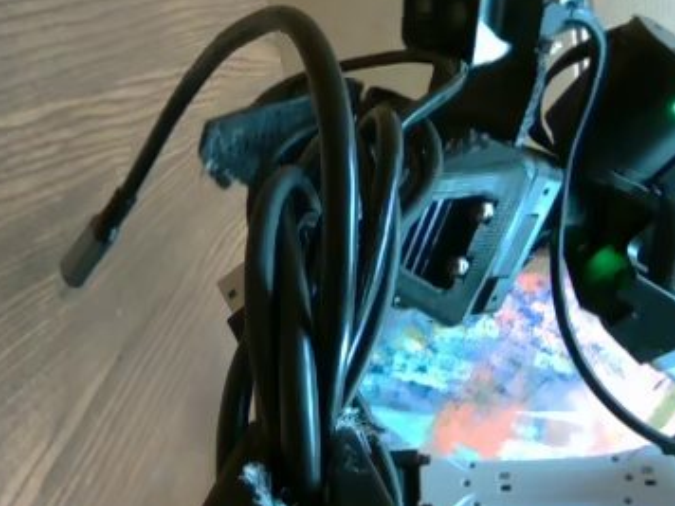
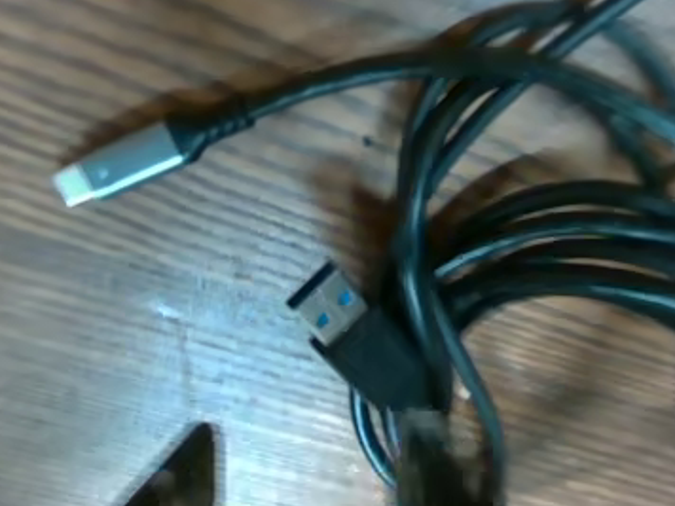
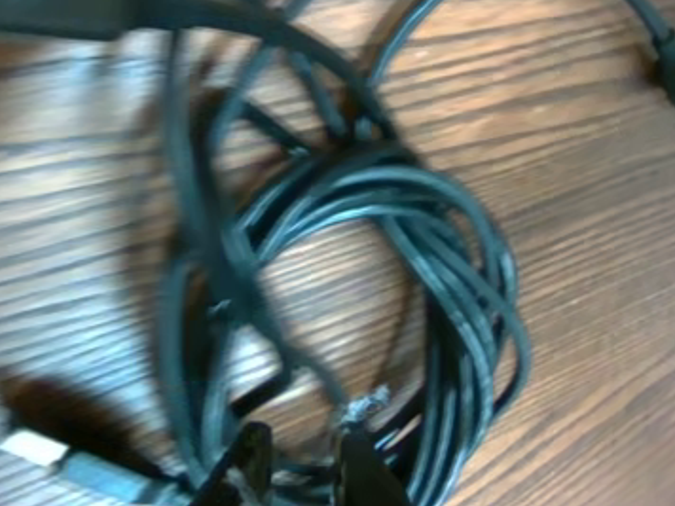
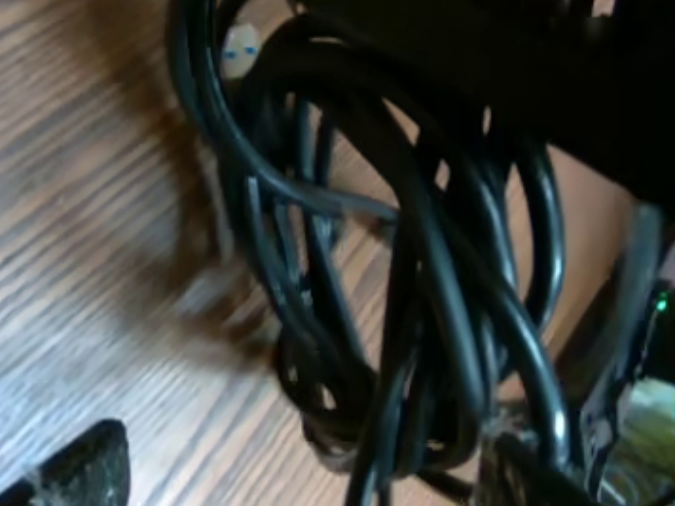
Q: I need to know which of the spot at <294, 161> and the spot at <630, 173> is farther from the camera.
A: The spot at <294, 161>
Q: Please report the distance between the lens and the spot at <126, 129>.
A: 5.5 inches
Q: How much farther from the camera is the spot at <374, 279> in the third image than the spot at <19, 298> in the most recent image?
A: 1.6 inches
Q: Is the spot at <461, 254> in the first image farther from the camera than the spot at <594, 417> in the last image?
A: No
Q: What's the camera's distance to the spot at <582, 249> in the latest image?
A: 14.8 inches
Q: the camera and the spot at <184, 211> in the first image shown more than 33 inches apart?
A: No
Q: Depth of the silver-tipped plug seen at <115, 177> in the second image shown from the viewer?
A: 4.8 inches
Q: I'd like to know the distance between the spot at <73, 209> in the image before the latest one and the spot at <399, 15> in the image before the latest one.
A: 3.4 inches
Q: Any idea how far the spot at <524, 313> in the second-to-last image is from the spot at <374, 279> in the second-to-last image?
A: 2.6 inches
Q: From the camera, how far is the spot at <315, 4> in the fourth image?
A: 3.4 inches
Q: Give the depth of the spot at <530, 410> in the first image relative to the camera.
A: 44.8 inches
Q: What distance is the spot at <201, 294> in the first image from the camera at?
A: 21.4 inches
